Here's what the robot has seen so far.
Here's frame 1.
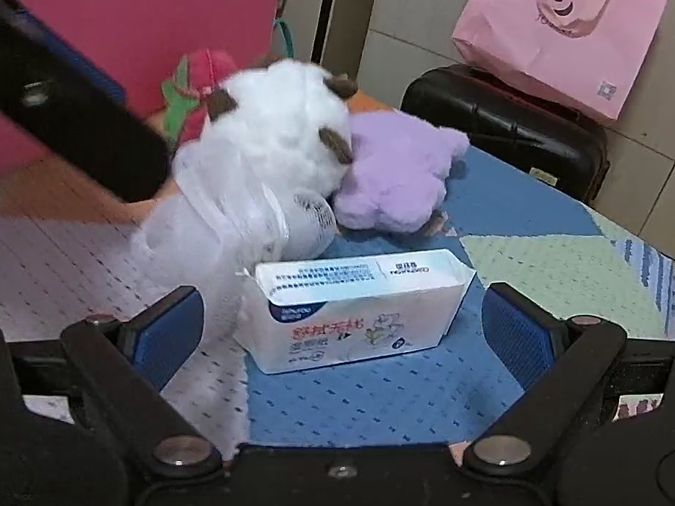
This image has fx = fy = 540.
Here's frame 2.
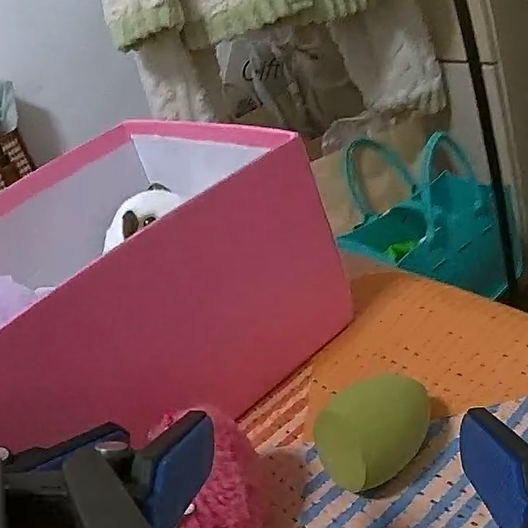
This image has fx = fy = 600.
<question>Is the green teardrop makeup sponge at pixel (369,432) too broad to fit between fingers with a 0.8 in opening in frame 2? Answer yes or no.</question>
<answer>yes</answer>
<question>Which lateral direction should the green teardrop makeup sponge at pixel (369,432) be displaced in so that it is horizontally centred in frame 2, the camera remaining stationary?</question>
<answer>left</answer>
